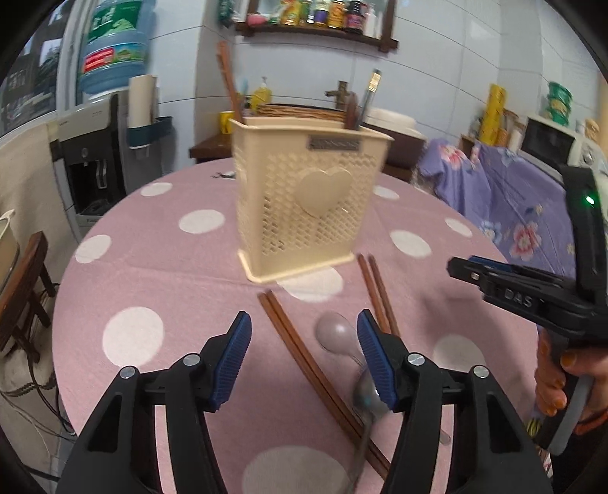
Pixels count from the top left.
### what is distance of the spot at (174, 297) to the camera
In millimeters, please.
roughly 207 millimeters

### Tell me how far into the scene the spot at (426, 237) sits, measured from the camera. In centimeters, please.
roughly 36.0 centimeters

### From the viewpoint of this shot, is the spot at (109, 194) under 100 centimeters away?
yes

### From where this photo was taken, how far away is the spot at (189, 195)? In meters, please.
roughly 0.380 meters

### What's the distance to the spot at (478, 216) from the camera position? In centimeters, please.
roughly 77.2 centimeters

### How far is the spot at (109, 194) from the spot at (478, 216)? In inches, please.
roughly 55.7 inches

